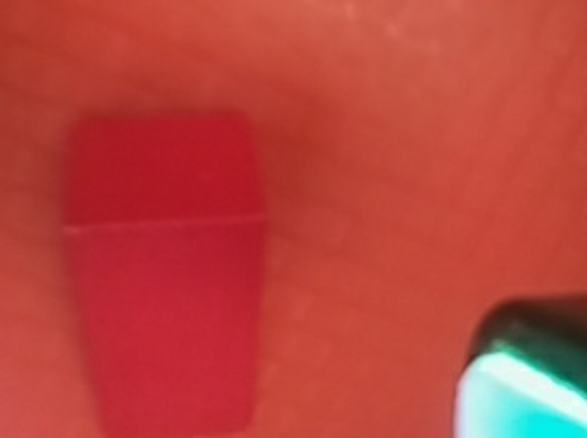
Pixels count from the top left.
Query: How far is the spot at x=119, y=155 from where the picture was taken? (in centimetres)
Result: 11.2 cm or so.
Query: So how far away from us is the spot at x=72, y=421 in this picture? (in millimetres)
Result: Somewhere near 139 mm.
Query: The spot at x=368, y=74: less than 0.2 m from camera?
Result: Yes.
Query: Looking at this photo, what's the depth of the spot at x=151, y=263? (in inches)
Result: The camera is 4.2 in from the spot at x=151, y=263.
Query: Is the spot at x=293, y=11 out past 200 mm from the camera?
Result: No.
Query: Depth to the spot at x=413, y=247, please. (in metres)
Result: It's 0.140 m away.
